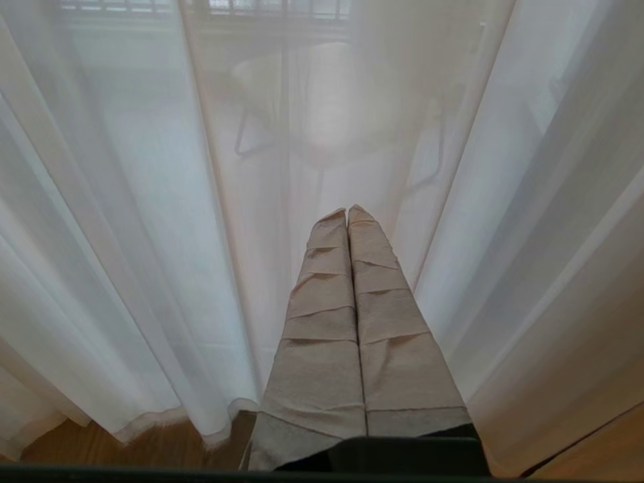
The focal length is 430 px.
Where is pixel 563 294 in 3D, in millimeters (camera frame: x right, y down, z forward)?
(353, 78, 638)

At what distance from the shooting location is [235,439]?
3.443ft

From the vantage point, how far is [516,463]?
0.997 metres

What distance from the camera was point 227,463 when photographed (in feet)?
3.388

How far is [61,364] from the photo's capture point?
0.818 m

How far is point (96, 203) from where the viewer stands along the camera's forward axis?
53.8 centimetres

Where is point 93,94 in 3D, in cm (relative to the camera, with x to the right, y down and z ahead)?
(-24.0, -15.4, 44.3)

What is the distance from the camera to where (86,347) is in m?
0.822

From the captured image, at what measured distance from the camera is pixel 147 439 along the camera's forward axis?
1075 millimetres

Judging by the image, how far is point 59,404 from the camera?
102.2 centimetres

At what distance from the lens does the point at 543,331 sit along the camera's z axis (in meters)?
0.699

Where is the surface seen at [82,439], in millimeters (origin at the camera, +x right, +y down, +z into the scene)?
(-610, 503, 1071)
